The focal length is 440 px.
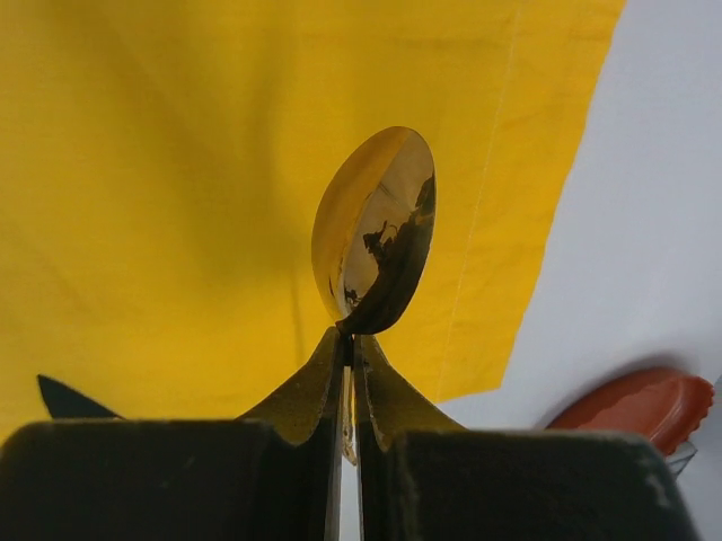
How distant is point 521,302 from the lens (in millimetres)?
228

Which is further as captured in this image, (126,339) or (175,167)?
(126,339)

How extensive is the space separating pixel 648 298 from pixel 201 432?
0.302 metres

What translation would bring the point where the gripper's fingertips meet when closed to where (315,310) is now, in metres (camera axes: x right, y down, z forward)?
(-0.015, -0.005, 0.037)

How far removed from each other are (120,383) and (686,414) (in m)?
0.428

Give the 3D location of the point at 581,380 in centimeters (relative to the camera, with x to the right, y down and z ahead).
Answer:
(15.2, 7.3, 30.1)

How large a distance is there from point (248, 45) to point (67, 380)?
0.455 ft

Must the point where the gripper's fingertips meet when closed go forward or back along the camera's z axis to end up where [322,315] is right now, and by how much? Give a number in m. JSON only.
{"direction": "forward", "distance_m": 0.040}

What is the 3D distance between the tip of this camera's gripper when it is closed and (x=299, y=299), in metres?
0.038

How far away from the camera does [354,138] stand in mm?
148

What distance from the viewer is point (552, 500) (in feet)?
0.099

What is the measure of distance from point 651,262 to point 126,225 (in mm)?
263

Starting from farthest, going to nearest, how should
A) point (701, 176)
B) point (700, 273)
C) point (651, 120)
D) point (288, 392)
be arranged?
point (700, 273)
point (701, 176)
point (651, 120)
point (288, 392)

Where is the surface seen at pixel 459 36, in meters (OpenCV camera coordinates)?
(0.031, -0.076, 0.140)

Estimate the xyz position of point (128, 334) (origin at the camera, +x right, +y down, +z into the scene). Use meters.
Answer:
(-0.087, 0.022, 0.163)

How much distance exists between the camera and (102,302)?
15.2 cm

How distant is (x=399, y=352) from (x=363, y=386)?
0.128m

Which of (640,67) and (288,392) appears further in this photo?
(640,67)

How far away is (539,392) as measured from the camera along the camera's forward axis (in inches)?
11.52

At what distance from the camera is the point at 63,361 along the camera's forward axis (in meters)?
0.161

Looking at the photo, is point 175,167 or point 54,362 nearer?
point 175,167

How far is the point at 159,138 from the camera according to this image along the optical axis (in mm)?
128

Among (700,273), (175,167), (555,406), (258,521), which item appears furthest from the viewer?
(555,406)

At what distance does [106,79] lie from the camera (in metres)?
0.116

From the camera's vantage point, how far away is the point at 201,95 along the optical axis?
0.125m

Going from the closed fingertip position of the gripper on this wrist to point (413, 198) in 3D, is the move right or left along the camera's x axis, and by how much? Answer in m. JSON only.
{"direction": "right", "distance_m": 0.018}
